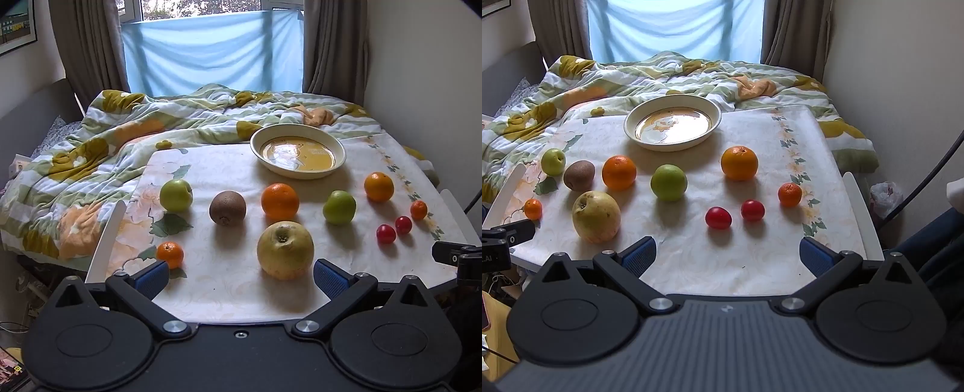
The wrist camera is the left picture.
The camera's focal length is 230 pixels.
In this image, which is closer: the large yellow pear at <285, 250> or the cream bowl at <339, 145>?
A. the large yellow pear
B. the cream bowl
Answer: A. the large yellow pear
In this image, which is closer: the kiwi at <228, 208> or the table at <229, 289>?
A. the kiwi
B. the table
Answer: B. the table
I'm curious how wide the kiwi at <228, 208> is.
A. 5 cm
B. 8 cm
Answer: A. 5 cm
